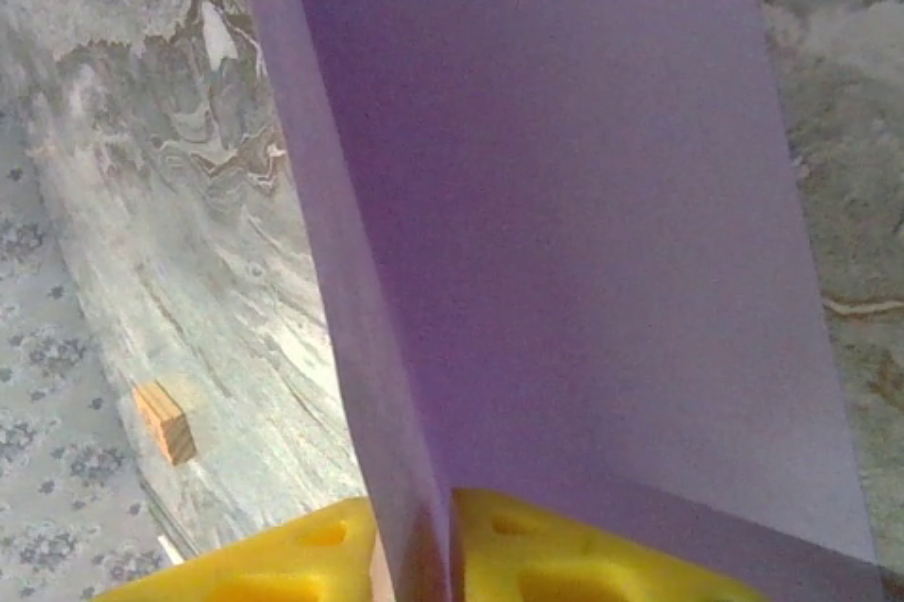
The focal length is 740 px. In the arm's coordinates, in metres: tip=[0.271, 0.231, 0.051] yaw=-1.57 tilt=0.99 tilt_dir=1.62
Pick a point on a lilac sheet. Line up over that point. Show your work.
Lilac sheet: at (504, 6)
Spot straight below the gripper: (620, 417)
Offset right in the picture ~ -0.027 m
Offset up in the picture ~ 0.056 m
Picture right, in the arm's axes = (cos(yaw), sin(yaw)) = (cos(-1.57), sin(-1.57)) = (0.001, -1.000)
Picture up, in the arm's axes = (-sin(yaw), cos(yaw)) = (1.000, 0.001)
Move = offset right * picture right + offset up * picture up = -0.027 * (0.001, -1.000) + 0.056 * (1.000, 0.001) = (0.056, 0.027) m
Goal = tip + move = (0.271, 0.231) + (0.056, 0.027) = (0.327, 0.258) m
Distance to move = sqrt(0.056**2 + 0.027**2) = 0.062 m
Lined up before the move (within 0.02 m)? 0.062 >= 0.02, so no
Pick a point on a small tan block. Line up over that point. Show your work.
Small tan block: at (168, 425)
Spot straight below the gripper: (620, 417)
Offset right in the picture ~ -0.285 m
Offset up in the picture ~ -0.199 m
Picture right, in the arm's axes = (cos(yaw), sin(yaw)) = (cos(-1.57), sin(-1.57)) = (0.001, -1.000)
Picture up, in the arm's axes = (-sin(yaw), cos(yaw)) = (1.000, 0.001)
Move = offset right * picture right + offset up * picture up = -0.285 * (0.001, -1.000) + (-0.199) * (1.000, 0.001) = (-0.199, 0.285) m
Goal = tip + move = (0.271, 0.231) + (-0.199, 0.285) = (0.072, 0.516) m
Distance to move = sqrt((-0.199)**2 + 0.285**2) = 0.348 m
Lined up before the move (within 0.02 m)? 0.348 >= 0.02, so no
